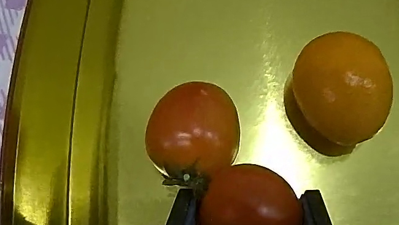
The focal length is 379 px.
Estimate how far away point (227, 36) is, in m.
0.157
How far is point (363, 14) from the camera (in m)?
0.163
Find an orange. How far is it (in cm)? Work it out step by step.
Position in the image: (342, 92)
Edge pixels: (317, 36), (369, 139)
Apparent span = √((369 − 317)² + (139 − 36)²) = 115 px
Actual span ≈ 3.9 cm
Distance = focal length × actual span / apparent span = 379 × 3.9 / 115 = 12.9 cm
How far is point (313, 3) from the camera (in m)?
0.164
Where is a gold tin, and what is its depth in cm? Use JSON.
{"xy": [49, 79], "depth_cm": 11.9}
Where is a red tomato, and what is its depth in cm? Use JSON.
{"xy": [250, 210], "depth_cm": 10.6}
